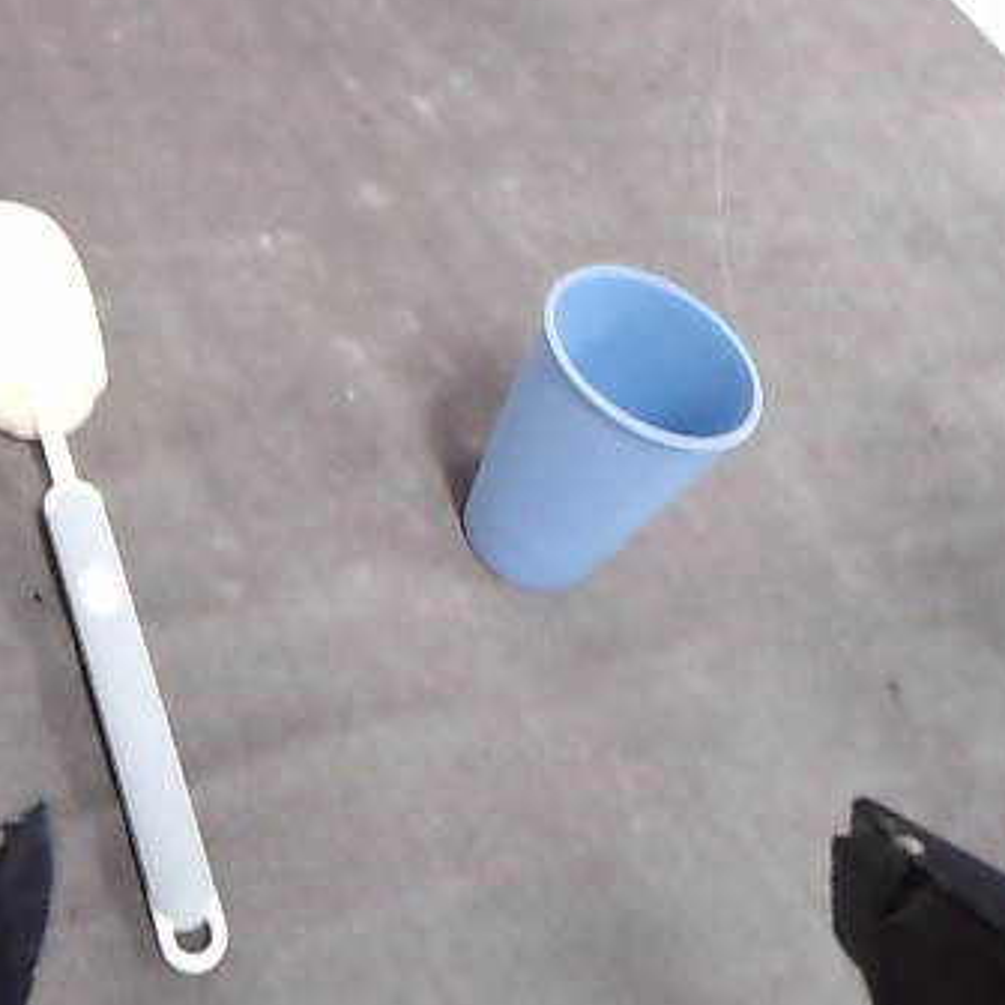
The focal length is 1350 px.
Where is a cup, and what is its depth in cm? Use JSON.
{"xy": [614, 423], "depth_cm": 42.8}
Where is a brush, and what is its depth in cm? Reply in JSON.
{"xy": [85, 602], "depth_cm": 43.0}
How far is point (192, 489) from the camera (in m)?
0.50
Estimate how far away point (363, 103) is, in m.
0.68
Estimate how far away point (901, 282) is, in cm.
77.7
